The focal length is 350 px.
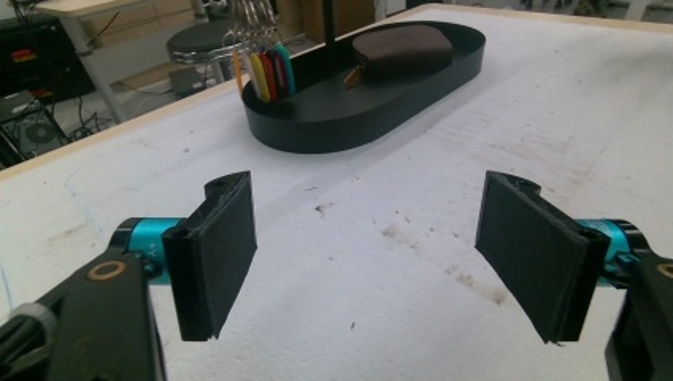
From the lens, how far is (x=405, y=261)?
0.194 meters

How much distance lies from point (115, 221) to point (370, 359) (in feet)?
0.666

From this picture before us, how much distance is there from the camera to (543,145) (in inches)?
10.46

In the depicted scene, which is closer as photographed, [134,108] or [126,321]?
[126,321]

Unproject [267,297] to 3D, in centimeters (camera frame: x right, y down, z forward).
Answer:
(-3.7, 5.7, 18.4)

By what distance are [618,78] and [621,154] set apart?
14.6 cm

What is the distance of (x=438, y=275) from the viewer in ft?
0.607

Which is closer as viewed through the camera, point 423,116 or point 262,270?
point 262,270

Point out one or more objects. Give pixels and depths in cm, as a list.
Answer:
- brown leather pouch [402, 50]: 38.3 cm
- black oval tray [334, 126]: 27.0 cm

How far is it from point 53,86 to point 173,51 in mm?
1557

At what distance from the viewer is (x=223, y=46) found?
1019mm

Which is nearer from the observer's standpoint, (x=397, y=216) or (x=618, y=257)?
(x=618, y=257)

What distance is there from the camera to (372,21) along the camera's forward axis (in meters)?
2.467

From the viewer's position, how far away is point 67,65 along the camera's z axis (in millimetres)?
2017

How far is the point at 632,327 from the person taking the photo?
67 millimetres

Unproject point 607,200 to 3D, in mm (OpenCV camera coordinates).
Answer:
(170, 6, 215)

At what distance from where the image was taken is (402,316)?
0.554ft

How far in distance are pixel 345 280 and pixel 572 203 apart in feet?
0.498
